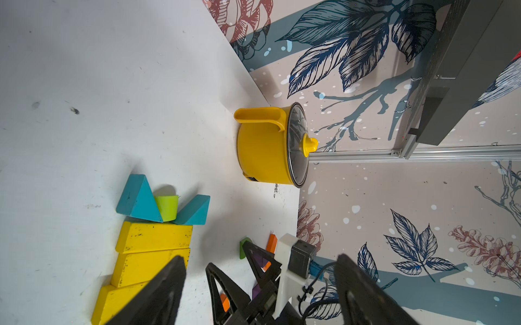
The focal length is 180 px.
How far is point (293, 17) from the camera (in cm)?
36.3
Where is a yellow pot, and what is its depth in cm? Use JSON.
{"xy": [275, 146], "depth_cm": 34.4}
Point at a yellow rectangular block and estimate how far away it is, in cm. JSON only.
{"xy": [114, 297], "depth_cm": 18.2}
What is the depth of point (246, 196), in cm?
43.6
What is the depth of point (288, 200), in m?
0.711
